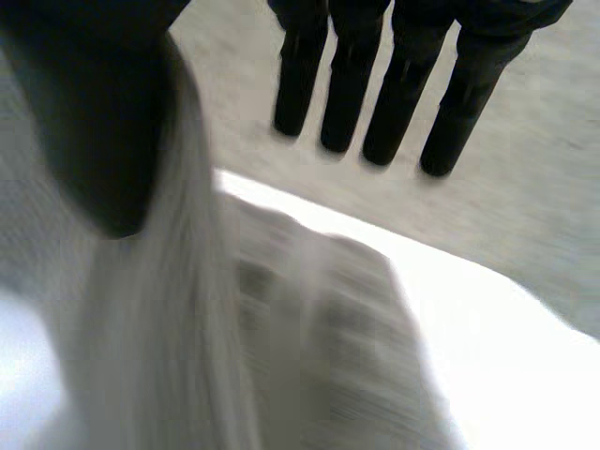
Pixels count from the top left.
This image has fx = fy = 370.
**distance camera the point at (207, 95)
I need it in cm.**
53.9

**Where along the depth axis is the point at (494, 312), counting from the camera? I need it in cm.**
36.3

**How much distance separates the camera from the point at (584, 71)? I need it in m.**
0.492

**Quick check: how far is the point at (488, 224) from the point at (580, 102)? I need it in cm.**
20.2

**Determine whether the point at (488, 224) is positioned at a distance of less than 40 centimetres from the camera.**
No.

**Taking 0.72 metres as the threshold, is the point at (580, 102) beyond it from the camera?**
No.

